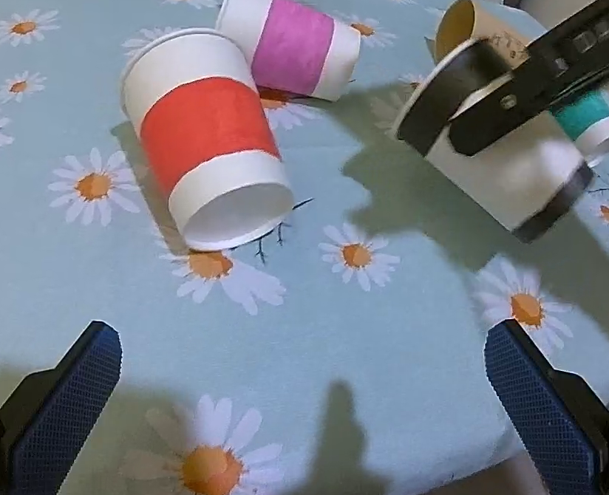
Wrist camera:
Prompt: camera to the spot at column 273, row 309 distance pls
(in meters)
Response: 0.206 meters

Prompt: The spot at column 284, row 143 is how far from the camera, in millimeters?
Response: 271 millimeters

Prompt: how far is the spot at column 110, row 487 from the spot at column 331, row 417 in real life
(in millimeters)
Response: 93 millimeters

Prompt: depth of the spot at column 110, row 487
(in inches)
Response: 5.7 inches

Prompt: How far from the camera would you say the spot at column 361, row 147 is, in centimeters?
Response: 28.4 centimeters

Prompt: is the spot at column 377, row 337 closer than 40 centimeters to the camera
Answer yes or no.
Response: yes

